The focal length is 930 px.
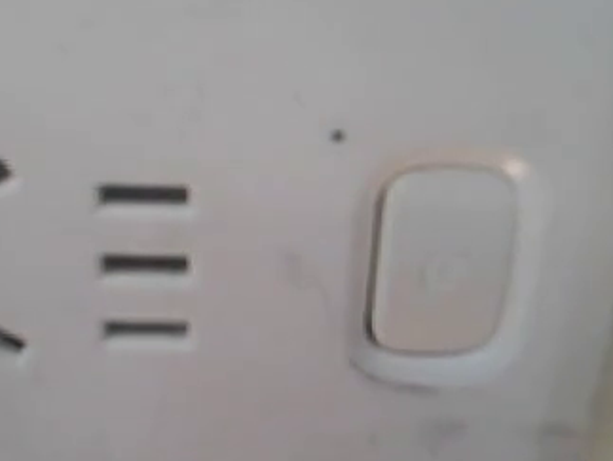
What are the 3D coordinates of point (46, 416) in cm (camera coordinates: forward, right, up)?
(7.2, -2.1, -1.5)

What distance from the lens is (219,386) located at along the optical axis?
7.3 cm

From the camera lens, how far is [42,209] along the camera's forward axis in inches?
2.58

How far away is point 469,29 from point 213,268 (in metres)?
0.024

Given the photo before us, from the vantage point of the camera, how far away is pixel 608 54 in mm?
66

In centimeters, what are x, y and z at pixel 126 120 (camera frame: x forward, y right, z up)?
(6.3, -1.2, 0.8)

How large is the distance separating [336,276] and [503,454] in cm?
2.2

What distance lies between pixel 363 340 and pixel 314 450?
1.1 centimetres

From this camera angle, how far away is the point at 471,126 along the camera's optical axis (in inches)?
2.61

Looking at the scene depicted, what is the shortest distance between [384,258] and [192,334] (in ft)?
0.051

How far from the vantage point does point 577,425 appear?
0.256 feet

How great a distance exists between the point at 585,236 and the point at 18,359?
0.142ft

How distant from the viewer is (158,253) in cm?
6.8

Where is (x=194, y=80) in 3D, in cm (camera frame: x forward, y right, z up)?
(6.3, -0.8, 1.0)

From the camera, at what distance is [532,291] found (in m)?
0.072

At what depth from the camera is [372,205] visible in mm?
68

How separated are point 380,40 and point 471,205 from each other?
0.55 inches

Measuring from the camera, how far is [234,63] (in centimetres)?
6.3
